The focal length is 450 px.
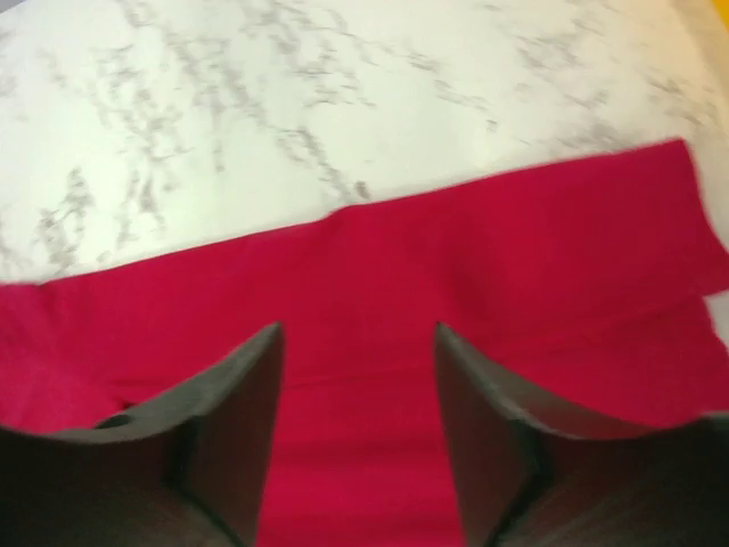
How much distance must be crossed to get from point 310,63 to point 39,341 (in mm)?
312

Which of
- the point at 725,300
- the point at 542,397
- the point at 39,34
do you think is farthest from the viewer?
the point at 39,34

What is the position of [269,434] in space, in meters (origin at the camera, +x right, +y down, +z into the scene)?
(-0.027, 0.046, 0.127)

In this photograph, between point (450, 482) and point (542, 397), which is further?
point (450, 482)

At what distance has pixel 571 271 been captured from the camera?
247mm

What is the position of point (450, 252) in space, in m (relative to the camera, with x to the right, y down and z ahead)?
(0.054, -0.014, 0.271)

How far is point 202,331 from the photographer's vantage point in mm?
312

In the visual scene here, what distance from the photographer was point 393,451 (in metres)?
0.263

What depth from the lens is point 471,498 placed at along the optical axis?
0.102 meters

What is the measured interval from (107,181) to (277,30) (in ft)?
0.637

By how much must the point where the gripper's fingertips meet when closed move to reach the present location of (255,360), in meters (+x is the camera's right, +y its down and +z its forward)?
(-0.025, 0.001, -0.037)

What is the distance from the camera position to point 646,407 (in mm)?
227

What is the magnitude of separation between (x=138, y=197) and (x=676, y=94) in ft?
1.269

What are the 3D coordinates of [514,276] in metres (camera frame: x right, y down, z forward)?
(0.088, 0.001, 0.257)

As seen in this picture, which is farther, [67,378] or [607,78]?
[67,378]

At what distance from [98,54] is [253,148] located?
8.50 inches

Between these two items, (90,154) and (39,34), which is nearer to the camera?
(90,154)

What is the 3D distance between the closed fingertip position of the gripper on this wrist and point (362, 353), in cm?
13.1

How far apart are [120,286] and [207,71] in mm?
191

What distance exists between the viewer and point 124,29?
0.412 meters

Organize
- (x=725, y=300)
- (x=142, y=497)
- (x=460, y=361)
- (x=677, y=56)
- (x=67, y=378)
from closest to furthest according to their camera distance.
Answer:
(x=142, y=497) → (x=460, y=361) → (x=725, y=300) → (x=677, y=56) → (x=67, y=378)

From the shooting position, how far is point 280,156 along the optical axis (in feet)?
1.085

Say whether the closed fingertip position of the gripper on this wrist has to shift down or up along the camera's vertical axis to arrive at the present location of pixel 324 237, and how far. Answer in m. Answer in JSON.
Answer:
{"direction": "up", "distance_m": 0.045}

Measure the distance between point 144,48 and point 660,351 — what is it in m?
0.461

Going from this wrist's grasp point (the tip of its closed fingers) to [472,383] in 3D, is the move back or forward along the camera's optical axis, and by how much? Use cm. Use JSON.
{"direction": "back", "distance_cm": 5.1}

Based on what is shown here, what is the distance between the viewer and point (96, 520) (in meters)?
0.052

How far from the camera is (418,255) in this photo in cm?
27.6
